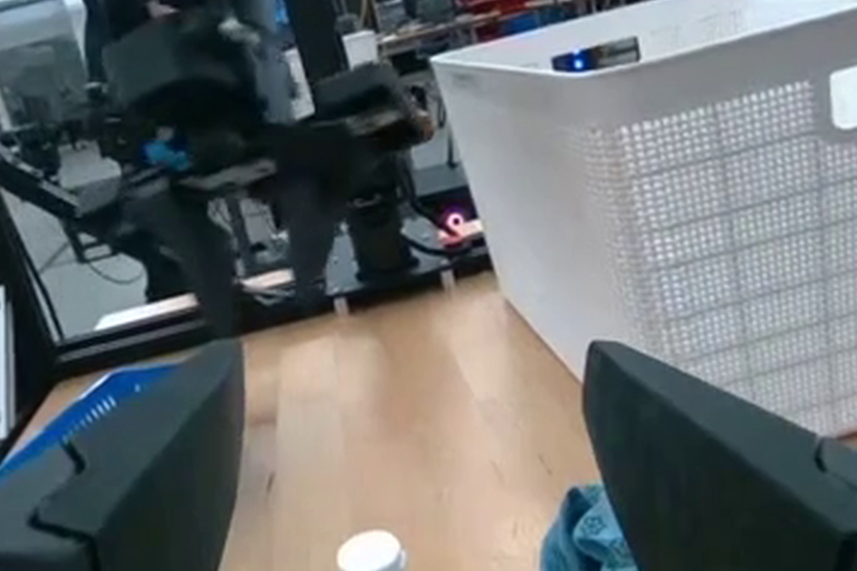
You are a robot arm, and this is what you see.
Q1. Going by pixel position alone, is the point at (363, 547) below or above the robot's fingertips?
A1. below

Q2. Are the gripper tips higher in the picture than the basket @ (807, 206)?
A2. no

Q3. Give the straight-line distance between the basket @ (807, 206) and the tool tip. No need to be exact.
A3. 316 mm

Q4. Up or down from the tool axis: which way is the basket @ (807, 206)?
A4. down

